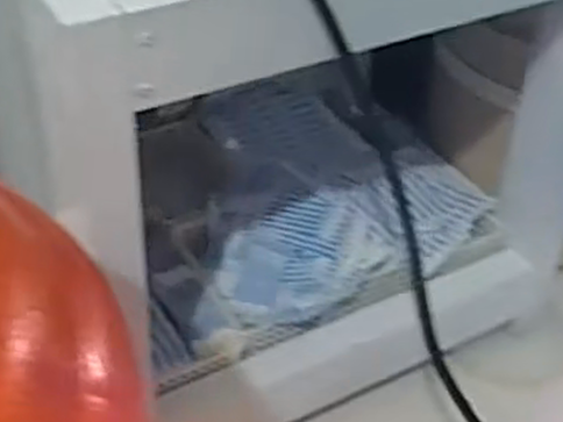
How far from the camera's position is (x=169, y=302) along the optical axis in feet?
2.052

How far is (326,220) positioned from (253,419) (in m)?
0.154

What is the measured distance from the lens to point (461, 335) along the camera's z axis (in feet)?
2.234

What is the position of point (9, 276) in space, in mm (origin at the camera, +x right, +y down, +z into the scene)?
(-75, 18, 251)

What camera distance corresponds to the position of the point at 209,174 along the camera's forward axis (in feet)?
2.360

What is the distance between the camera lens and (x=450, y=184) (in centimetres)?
71.3

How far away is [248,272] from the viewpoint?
64.7 cm

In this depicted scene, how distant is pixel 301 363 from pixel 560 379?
238 mm

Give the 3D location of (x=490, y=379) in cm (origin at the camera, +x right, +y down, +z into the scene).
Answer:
(15.8, 12.8, 69.8)

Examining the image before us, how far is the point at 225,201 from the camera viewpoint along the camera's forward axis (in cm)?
69.6

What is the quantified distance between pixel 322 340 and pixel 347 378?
0.030 metres

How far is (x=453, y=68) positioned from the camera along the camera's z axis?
0.766 metres

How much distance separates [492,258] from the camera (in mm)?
676

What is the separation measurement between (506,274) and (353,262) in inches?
5.12

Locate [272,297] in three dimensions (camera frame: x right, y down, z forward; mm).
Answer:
(-6, 59, 630)

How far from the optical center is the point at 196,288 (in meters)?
0.627
